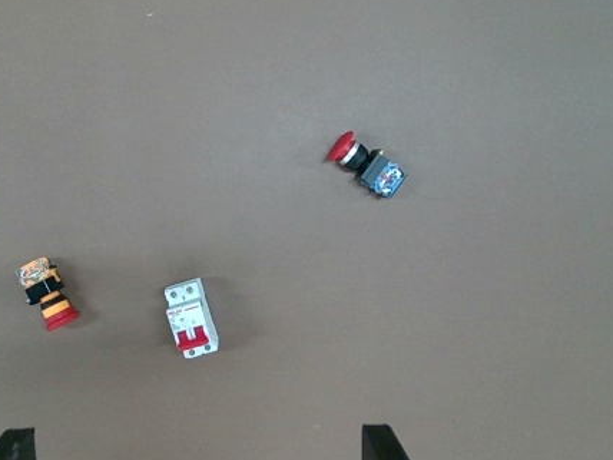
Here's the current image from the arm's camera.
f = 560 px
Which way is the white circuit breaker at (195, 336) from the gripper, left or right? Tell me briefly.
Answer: Looks like left.
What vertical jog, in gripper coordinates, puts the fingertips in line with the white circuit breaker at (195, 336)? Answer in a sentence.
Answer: Go 8.8 centimeters down.
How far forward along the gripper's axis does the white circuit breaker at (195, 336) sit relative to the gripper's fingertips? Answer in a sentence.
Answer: I'd say 38.7 centimeters.
